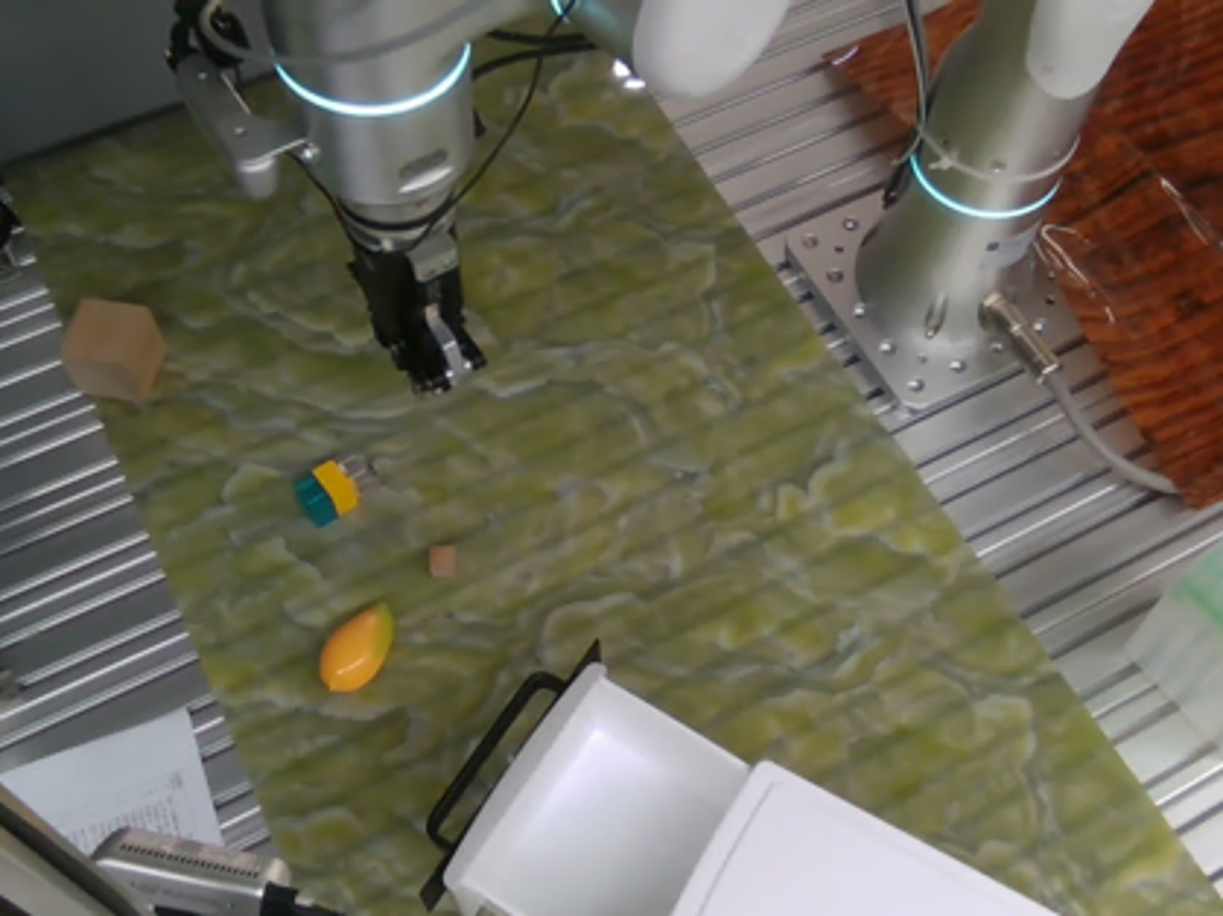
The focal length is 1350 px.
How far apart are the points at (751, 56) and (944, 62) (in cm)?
40.9
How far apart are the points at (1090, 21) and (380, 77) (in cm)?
50.2
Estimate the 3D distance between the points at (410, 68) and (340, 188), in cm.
9.8
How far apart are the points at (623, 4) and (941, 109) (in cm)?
47.7
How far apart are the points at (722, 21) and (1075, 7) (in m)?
0.37
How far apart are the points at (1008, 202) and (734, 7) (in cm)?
51.1
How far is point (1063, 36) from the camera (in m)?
0.90
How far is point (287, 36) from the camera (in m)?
0.64
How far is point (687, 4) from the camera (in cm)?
61.0
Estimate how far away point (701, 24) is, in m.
0.62
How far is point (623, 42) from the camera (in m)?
0.64
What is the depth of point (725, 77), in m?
0.66
